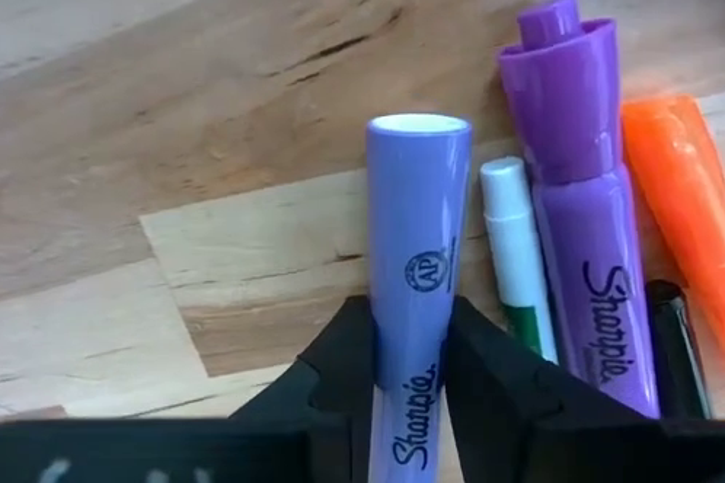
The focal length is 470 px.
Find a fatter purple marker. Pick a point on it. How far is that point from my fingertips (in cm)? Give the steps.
Where the fingertips would meet: at (413, 325), depth ≈ 11.0 cm
Fatter purple marker: at (583, 210), depth ≈ 7.7 cm
Ahead = object depth - fingertip depth = 7.7 - 11.0 = -3.3 cm
Right of the fingertips ≈ 2.5 cm
Down from the fingertips ≈ -2.4 cm
Straight-line distance = √(ahead² + right² + down²) = √((-3.3)² + 2.5² + (-2.4)²) = 4.8 cm
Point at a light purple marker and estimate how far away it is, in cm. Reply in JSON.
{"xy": [414, 268], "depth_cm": 8.2}
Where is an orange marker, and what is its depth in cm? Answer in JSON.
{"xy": [706, 224], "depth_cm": 7.9}
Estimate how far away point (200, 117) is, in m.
0.074
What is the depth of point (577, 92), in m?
0.067
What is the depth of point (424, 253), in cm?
8.1
